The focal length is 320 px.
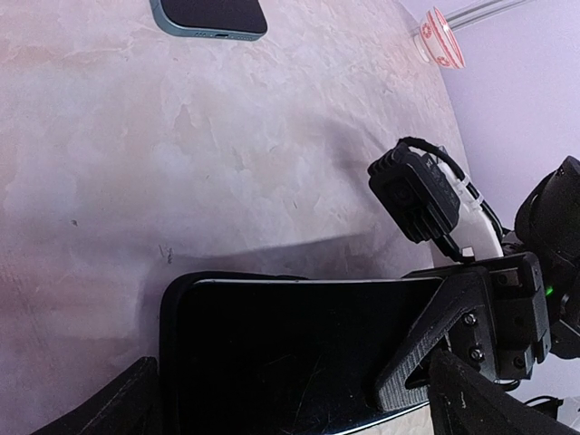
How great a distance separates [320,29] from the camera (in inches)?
8.88

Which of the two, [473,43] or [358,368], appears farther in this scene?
[473,43]

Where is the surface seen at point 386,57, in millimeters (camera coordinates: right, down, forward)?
(108, -182, 321)

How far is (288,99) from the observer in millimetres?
179

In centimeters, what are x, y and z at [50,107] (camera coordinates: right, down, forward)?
(-8.4, -3.9, 8.5)

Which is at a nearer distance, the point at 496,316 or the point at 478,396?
the point at 478,396

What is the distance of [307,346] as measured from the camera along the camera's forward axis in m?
0.117

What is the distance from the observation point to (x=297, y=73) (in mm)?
190

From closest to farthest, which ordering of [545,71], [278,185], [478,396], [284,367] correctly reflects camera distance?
[478,396] → [284,367] → [278,185] → [545,71]

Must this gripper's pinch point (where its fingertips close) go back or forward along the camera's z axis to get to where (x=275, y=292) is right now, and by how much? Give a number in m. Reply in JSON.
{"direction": "forward", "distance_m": 0.023}

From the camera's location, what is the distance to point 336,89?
22.0cm

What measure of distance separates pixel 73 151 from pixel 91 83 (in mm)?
29

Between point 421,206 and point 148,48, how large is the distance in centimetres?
15.4

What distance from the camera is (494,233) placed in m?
0.163

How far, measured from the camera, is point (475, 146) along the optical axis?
1.877ft

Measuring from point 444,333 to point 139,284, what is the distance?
0.136 metres

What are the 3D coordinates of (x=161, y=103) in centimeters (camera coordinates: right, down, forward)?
(-5.3, -4.7, 11.9)

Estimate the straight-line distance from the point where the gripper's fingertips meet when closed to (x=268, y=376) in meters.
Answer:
0.016

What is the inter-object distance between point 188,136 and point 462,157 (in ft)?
1.656

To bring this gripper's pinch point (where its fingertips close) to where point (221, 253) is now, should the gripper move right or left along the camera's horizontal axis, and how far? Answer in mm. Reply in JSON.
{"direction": "left", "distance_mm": 30}

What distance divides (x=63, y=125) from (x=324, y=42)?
7.97 inches

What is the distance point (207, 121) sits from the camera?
0.135 meters

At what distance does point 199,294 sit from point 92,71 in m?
0.094

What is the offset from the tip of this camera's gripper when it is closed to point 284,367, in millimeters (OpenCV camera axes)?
(-4, 4, 15)

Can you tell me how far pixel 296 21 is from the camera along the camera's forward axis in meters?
0.203

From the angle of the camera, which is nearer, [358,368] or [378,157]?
[358,368]

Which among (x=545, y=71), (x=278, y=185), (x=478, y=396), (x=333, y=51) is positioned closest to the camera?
(x=478, y=396)
